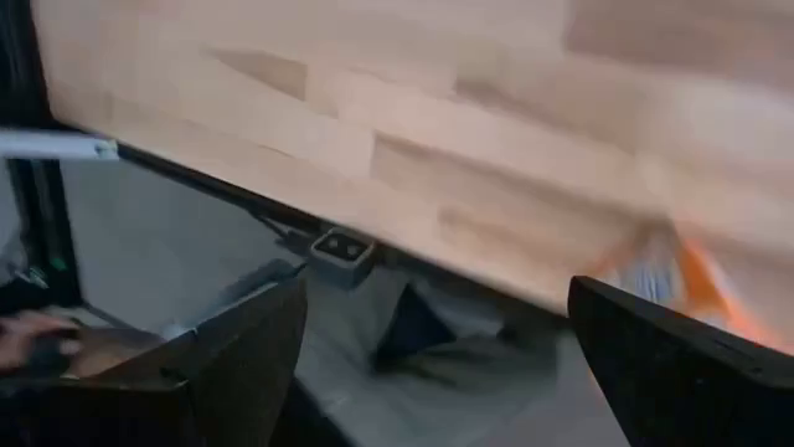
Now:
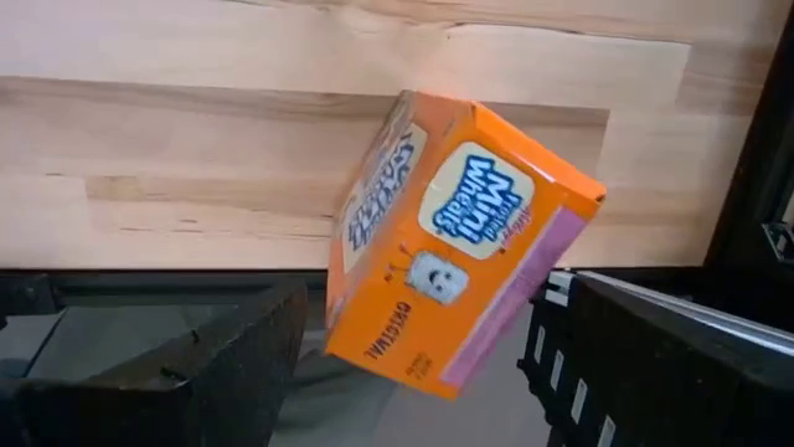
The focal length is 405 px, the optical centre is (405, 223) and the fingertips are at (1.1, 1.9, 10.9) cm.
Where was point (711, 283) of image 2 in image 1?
out of view
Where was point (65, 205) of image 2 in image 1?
[422, 216]
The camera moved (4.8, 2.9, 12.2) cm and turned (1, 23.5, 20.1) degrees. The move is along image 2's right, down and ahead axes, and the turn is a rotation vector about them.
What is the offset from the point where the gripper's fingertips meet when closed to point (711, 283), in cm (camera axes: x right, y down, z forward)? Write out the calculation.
Same point in image 1: out of view, so can't triangulate
Estimated depth ≈ 25.4 cm
Right of the camera ≈ 19.5 cm
Down from the camera ≈ 3.8 cm
From the fingertips = (right, down, depth) - fingertips = (19.5, 3.8, 25.4) - (1.1, 1.9, 10.9) = (18.4, 1.9, 14.5) cm
Between the fingers? no
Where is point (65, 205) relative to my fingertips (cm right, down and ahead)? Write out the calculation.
Same point in image 1: (422, 216)
Lens distortion: small
With the camera's turn undone = (422, 216) rotated by (-1, -23.5, -20.1) degrees = (250, 248)
Disparity in x = 250 - 65 = 185 px
Pixels from centre = 250 - 405 = -155 px
Depth = (focal length × move right - pixels from centre × move ahead) / disparity = (405 × 4.8 - (-155) × 12.2) / 185 = (1944 - (-1891)) / 185 = 3835 / 185 = 20.7 cm
Right of the camera ≈ -17.6 cm
Down from the camera ≈ -0.9 cm
From the fingertips = (right, down, depth) - fingertips = (-17.6, -0.9, 20.7) - (1.1, 1.9, 10.9) = (-18.7, -2.8, 9.8) cm
Between the fingers? no
